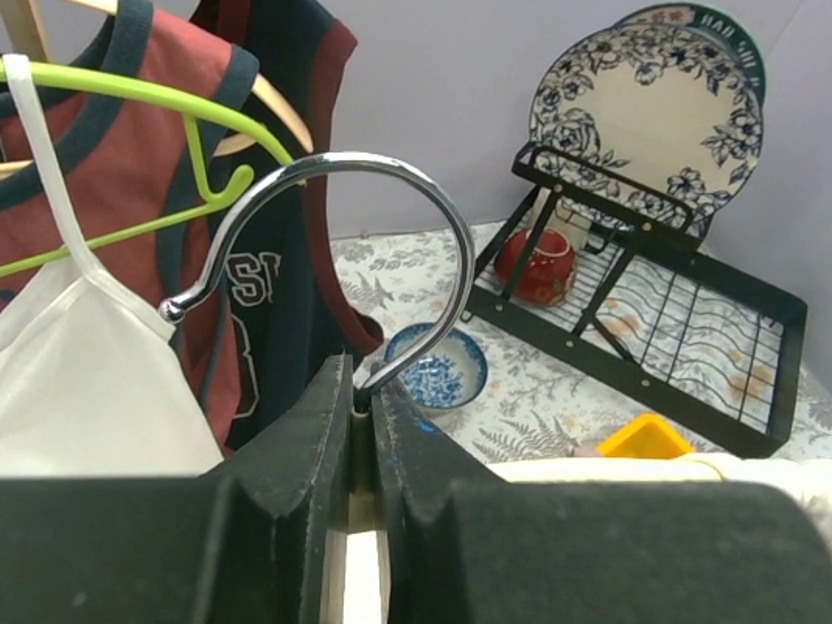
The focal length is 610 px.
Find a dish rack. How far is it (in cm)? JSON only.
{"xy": [695, 338], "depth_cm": 82.5}
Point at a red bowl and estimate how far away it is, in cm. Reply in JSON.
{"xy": [546, 279], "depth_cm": 79.4}
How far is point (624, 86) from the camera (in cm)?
58.6
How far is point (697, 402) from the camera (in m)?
0.689
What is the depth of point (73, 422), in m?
0.371
